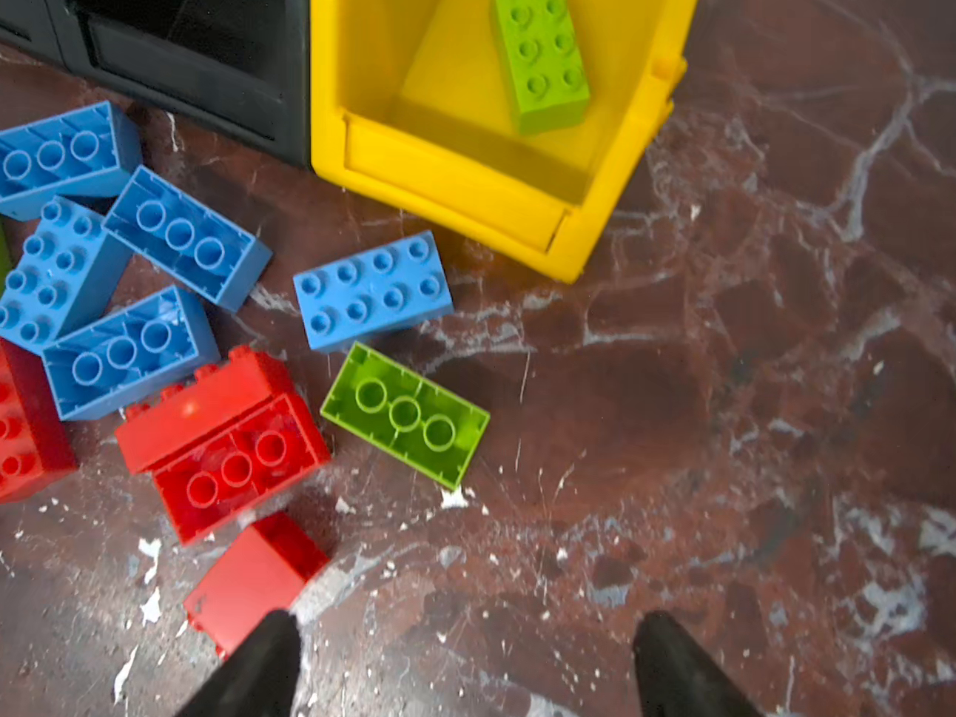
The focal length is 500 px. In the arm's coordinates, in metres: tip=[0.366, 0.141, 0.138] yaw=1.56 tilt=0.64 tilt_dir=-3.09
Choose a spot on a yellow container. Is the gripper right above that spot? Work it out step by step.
Yellow container: pixel (460, 177)
Spot straight below the gripper: (477, 520)
Offset right in the image ≈ -0.006 m
Offset up in the image ≈ 0.128 m
Image right, in the arm's axes = (cos(yaw), sin(yaw)) = (cos(1.56), sin(1.56)) = (0.011, 1.000)
Image up, in the arm's axes = (-sin(yaw), cos(yaw)) = (-1.000, 0.011)
Move = offset right · image right + offset up · image up = -0.006 · (0.011, 1.000) + 0.128 · (-1.000, 0.011) = (-0.128, -0.005) m
New position = tip + move = (0.366, 0.141) + (-0.128, -0.005) = (0.238, 0.136) m
Length of the move = √((-0.128)² + (-0.005)²) = 0.128 m
Lined up (within 0.02 m)? 0.128 ≥ 0.02, so no
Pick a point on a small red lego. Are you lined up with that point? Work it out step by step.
Small red lego: pixel (254, 577)
Spot straight below the gripper: (477, 520)
Offset right in the image ≈ -0.085 m
Offset up in the image ≈ -0.017 m
Image right, in the arm's axes = (cos(yaw), sin(yaw)) = (cos(1.56), sin(1.56)) = (0.011, 1.000)
Image up, in the arm's axes = (-sin(yaw), cos(yaw)) = (-1.000, 0.011)
Move = offset right · image right + offset up · image up = -0.085 · (0.011, 1.000) + (-0.017) · (-1.000, 0.011) = (0.016, -0.085) m
New position = tip + move = (0.366, 0.141) + (0.016, -0.085) = (0.382, 0.056) m
Length of the move = √(0.016² + (-0.085)²) = 0.086 m
Lined up (within 0.02 m)? 0.086 ≥ 0.02, so no
